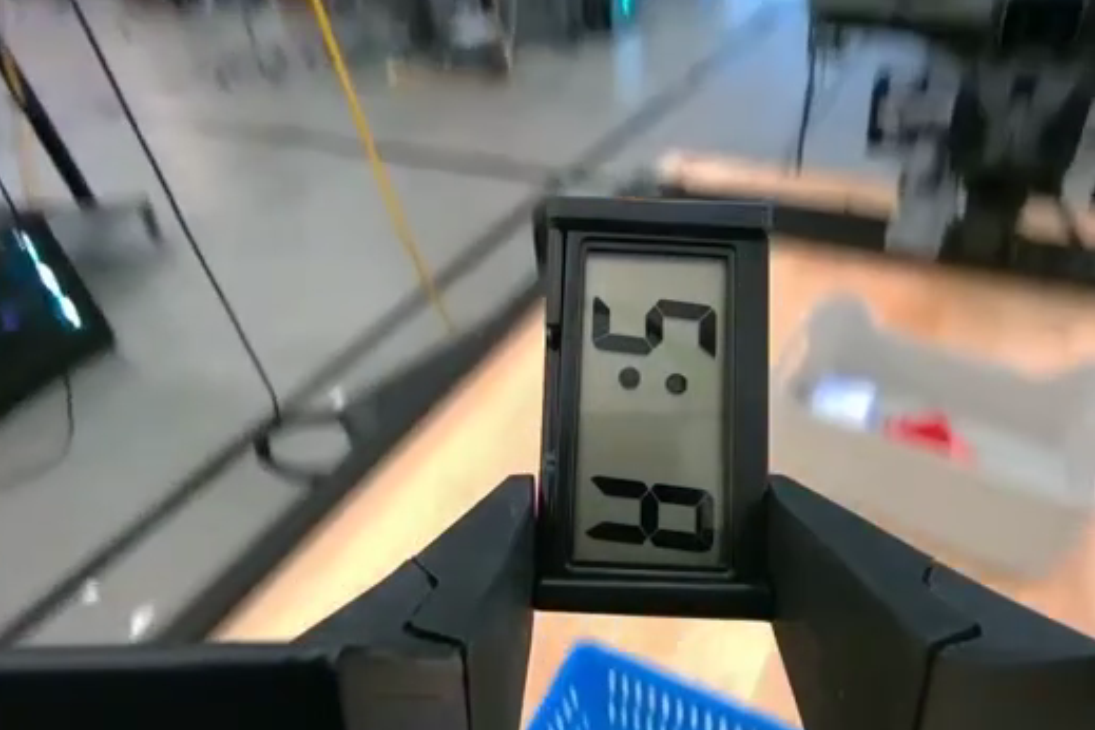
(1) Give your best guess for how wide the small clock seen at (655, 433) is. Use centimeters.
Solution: Approx. 3.3 cm.
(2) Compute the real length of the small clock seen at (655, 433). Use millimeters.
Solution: Approx. 60 mm.
